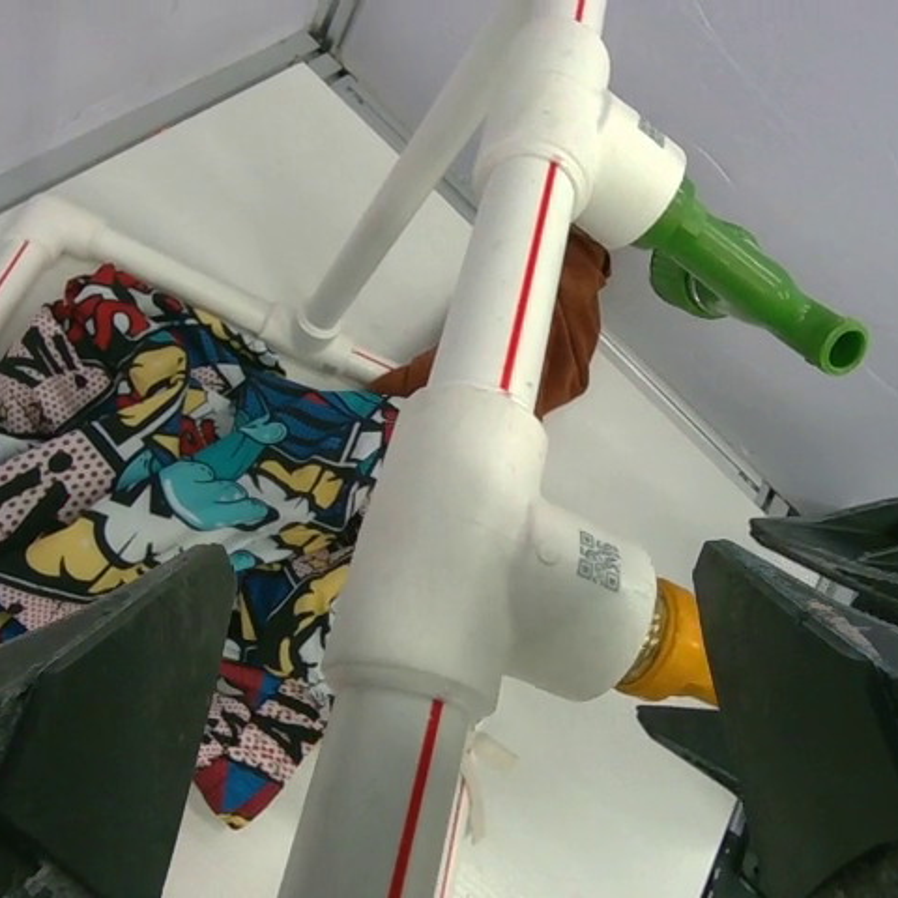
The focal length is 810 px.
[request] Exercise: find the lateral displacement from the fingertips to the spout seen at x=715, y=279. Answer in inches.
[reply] Right 3.3 inches
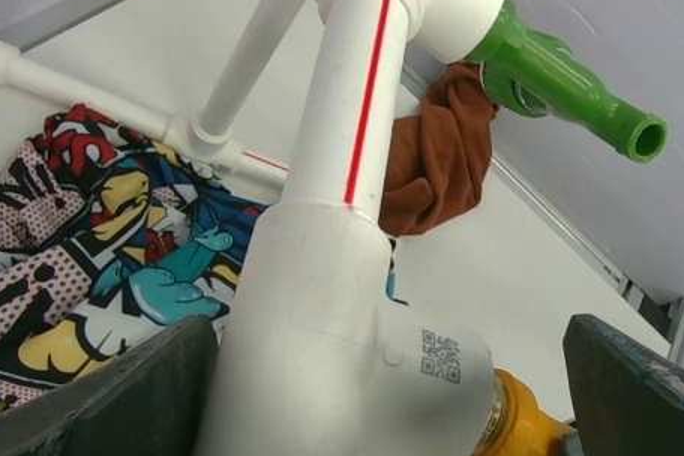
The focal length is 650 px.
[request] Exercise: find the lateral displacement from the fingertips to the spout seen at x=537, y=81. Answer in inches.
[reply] Right 2.2 inches
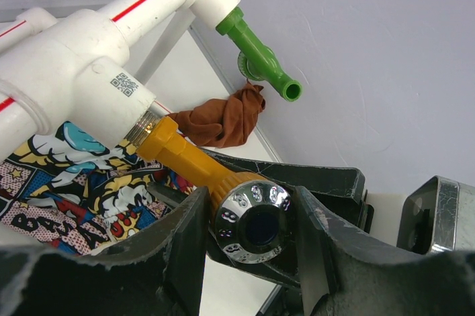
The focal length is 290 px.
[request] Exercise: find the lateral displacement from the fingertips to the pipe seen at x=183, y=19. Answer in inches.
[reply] Left 3.7 inches
